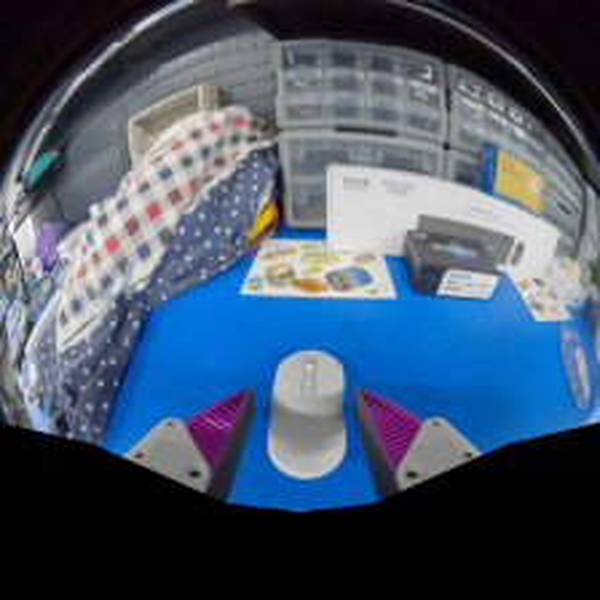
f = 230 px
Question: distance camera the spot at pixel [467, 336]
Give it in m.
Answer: 0.236 m

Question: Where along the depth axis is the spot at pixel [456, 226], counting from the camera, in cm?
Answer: 29.8 cm

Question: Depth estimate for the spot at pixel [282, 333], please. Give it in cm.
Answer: 26.1 cm

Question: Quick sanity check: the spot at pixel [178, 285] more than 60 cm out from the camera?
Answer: no

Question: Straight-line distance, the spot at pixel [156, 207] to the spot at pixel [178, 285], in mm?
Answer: 118 mm

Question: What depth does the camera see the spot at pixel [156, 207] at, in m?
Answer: 0.248 m

